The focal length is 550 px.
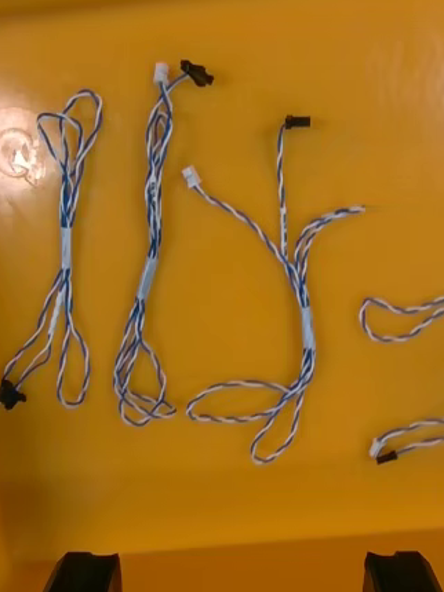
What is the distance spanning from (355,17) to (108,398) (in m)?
0.205

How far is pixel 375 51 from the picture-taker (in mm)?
226

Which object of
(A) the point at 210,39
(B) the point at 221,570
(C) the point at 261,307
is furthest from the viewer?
(B) the point at 221,570

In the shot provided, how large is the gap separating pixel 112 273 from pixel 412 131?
5.81 inches

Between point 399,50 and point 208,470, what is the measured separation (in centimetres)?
21.4

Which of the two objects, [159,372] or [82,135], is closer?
[82,135]

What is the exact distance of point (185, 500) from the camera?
280mm

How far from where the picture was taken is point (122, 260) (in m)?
0.252

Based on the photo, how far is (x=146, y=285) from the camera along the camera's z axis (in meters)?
0.250

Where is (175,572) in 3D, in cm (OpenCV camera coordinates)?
(-2.4, 14.2, 27.7)

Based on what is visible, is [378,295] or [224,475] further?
[224,475]

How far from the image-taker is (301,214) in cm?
24.3

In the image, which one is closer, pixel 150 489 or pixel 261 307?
pixel 261 307

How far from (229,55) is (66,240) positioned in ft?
0.350

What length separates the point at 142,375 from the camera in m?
0.264

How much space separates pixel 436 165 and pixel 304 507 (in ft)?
0.588

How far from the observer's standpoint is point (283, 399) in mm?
258

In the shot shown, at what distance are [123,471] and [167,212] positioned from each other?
5.26 inches

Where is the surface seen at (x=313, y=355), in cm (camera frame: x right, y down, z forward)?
(4.3, 2.8, 25.1)

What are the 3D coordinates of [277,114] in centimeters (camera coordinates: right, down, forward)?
(2.4, -7.8, 23.4)

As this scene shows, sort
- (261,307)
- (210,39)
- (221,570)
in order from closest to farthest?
(210,39)
(261,307)
(221,570)

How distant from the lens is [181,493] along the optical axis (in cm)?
27.9

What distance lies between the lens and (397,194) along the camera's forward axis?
9.38 inches
